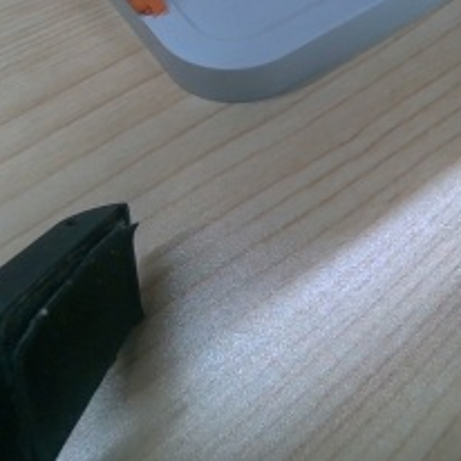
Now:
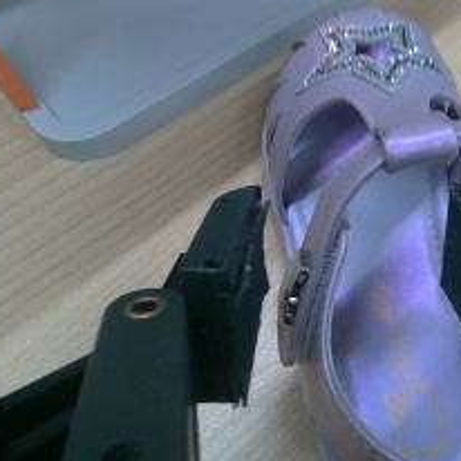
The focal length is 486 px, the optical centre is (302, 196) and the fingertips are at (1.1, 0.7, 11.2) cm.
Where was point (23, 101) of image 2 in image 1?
[145, 0]
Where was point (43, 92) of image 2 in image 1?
out of view
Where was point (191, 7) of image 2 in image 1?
out of view
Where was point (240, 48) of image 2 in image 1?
out of view
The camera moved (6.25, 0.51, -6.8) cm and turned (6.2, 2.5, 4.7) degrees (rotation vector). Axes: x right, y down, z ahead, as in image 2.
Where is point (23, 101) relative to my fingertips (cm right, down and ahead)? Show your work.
Match in image 1: (145, 0)
Lens distortion: small
Without the rotation = (145, 0) rotated by (-6.2, -2.5, -4.7) degrees = (114, 70)
Disparity in x = 114 − 23 = 91 px
Pixels from centre = 114 − 302 = -188 px
Depth = (focal length × move right − pixels from centre × move ahead) / disparity = (486 × 6.25 − (-188) × (-6.8)) / 91 = (3037.5 − 1278.4) / 91 = 1759.1 / 91 = 19.3 cm
Right of the camera = (x − centre x) × depth / focal length = (23 − 302) × 19.3 / 486 = -11.1 cm
Down from the camera = (y − centre y) × depth / focal length = (101 − 196) × 19.3 / 486 = -3.8 cm
Offset = (right, down, depth) − fingertips = (-11.1, -3.8, 19.3) − (1.1, 0.7, 11.2) = (-12.2, -4.5, 8.1) cm
Would closing now pinch that exact spot? no
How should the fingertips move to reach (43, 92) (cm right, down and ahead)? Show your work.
Match in image 1: out of view, so can't triangulate
Depth by eye ≈ 19.8 cm
Right of the camera = (x − centre x) × depth / focal length = (43 − 302) × 19.8 / 486 = -10.6 cm
Down from the camera = (y − centre y) × depth / focal length = (92 − 196) × 19.8 / 486 = -4.2 cm
Offset = (right, down, depth) − fingertips = (-10.6, -4.2, 19.8) − (1.1, 0.7, 11.2) = (-11.7, -4.9, 8.6) cm
Would closing now pinch that exact spot? no
